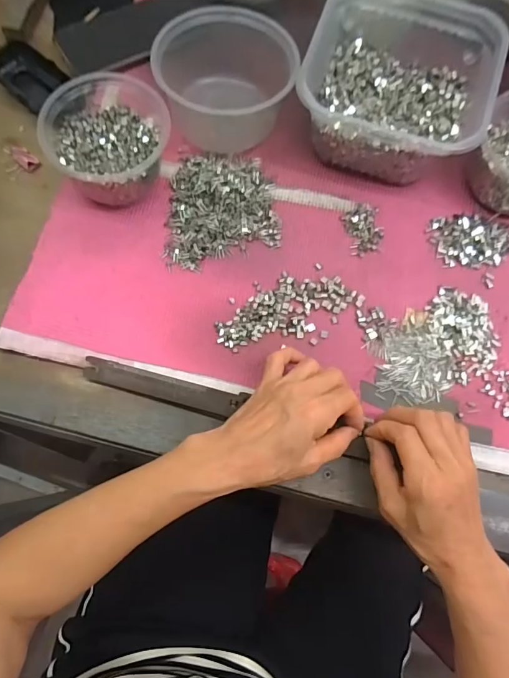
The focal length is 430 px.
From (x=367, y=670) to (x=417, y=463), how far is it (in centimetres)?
29.5

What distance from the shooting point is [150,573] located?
1.532 feet

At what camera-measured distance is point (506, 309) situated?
441 millimetres

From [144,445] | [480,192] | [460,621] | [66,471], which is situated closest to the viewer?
[460,621]

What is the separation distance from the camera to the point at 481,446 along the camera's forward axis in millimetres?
385

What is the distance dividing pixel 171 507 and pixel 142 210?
301mm

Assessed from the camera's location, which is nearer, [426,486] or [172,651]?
[426,486]

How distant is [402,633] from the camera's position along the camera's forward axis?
449 millimetres

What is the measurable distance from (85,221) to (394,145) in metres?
0.302

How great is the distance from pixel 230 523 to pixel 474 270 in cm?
39.9

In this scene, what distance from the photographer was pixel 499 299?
443 mm

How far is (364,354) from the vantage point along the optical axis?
0.409 m

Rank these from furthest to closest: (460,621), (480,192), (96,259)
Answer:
(480,192) → (96,259) → (460,621)

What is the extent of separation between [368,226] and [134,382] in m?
0.278

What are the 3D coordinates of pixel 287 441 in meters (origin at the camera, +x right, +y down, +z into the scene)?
(0.023, 0.075, 0.299)

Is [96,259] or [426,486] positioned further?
[96,259]

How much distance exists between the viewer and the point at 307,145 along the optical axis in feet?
1.602

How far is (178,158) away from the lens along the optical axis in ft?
1.588

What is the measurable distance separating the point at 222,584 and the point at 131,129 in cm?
51.4

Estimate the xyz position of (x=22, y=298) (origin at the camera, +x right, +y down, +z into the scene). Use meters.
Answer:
(-0.222, -0.036, 0.404)

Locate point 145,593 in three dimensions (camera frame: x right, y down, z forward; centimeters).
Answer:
(-12.9, 30.1, 45.1)

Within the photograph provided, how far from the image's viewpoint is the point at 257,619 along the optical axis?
0.472m

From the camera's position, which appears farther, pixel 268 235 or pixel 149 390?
pixel 268 235
